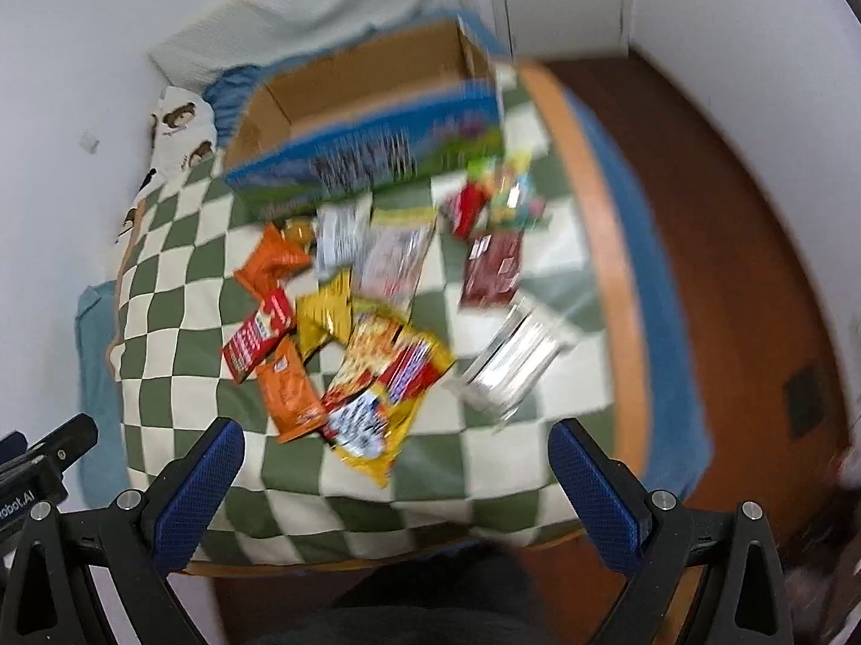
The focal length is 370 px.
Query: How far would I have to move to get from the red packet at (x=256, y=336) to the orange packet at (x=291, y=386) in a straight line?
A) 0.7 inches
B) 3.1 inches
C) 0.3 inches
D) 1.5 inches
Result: B
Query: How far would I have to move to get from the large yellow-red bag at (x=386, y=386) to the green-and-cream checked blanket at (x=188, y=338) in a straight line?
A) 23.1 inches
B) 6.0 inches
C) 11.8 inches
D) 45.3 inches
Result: C
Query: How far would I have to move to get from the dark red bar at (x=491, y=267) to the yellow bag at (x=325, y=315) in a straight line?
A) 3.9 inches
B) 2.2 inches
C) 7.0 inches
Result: C
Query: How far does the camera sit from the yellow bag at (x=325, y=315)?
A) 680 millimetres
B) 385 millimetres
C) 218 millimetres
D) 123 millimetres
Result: B
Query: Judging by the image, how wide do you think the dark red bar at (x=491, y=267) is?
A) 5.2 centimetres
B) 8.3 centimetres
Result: A
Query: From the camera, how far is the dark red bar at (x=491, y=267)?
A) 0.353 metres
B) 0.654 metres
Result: A
